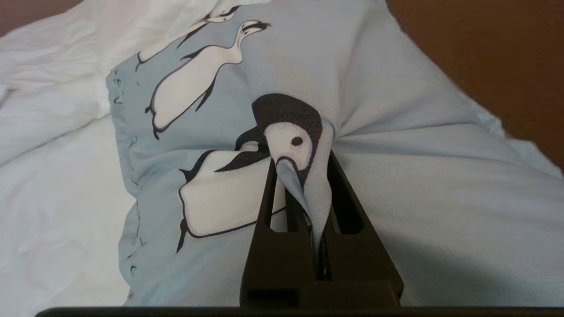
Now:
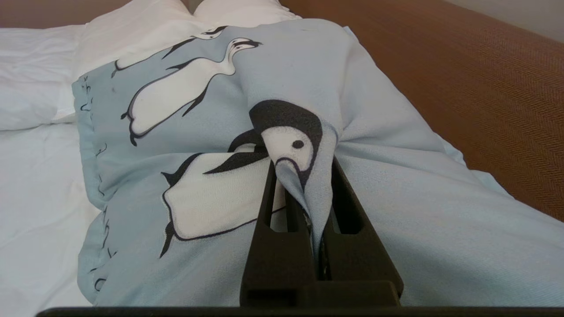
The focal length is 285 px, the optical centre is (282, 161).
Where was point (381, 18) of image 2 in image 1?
out of view
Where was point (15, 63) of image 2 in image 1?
[53, 61]
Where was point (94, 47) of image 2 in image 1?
[109, 26]
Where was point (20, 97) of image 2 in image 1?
[67, 99]
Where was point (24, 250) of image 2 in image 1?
[116, 243]
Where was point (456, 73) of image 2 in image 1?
out of view
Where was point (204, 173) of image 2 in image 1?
moved
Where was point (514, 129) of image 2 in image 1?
out of view
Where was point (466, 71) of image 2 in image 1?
out of view
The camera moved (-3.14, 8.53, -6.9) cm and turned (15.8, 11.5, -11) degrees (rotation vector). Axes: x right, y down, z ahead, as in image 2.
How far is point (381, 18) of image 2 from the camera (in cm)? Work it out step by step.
In image 1: out of view, so can't triangulate
Depth ≈ 61.3 cm
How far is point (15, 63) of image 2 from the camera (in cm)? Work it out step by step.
In image 1: (53, 61)
Lens distortion: small
Without the rotation = (53, 61) rotated by (-15.8, -11.5, 11) degrees = (-13, 81)
Parallax in x = -13 - 15 = -28 px
Pixels from centre = -13 - 282 = -295 px
Depth = (focal length × move right - pixels from centre × move ahead) / parallax = (285 × (-3.14) - (-295) × (-6.9)) / (-28) = (-894.9 - 2035.5) / (-28) = -2930.4 / (-28) = 104.7 cm
